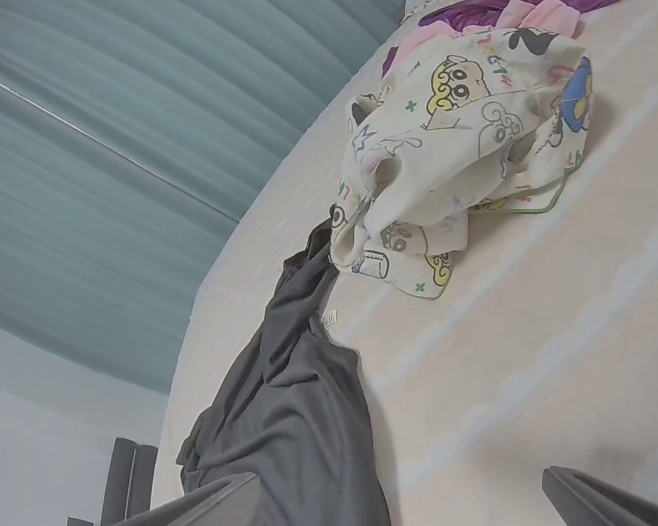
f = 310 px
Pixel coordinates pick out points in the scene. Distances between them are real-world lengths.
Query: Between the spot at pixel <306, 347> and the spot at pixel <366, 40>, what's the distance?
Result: 1661 mm.
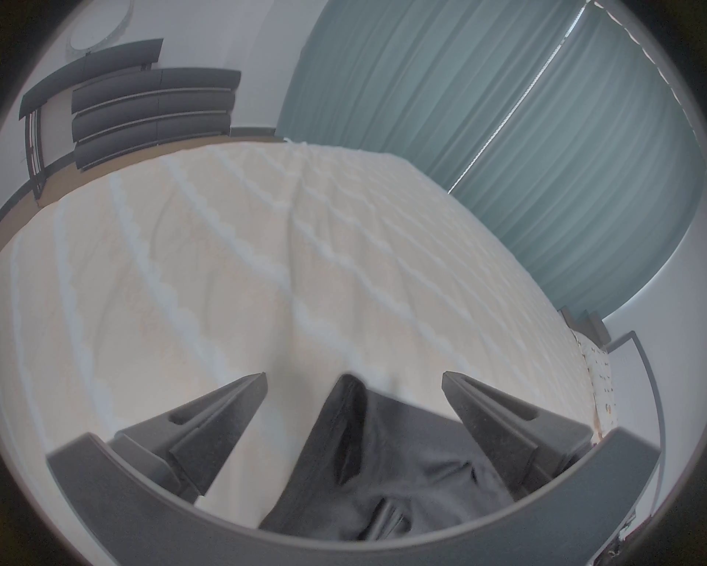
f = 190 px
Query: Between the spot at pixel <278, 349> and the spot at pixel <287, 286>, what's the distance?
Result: 51 mm.
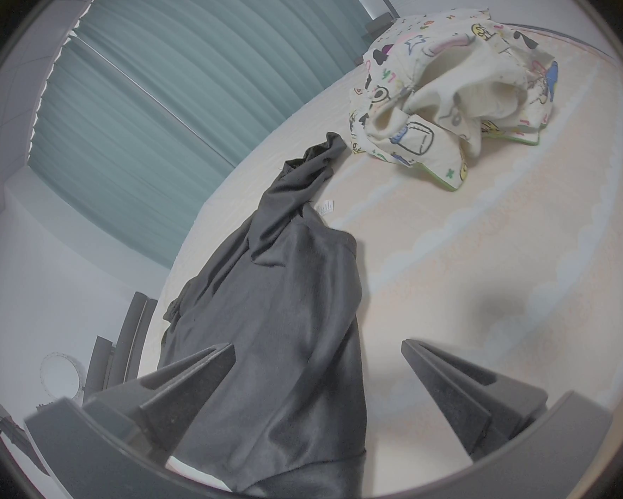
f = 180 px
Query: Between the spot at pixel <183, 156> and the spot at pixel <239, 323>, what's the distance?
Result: 1744 mm.
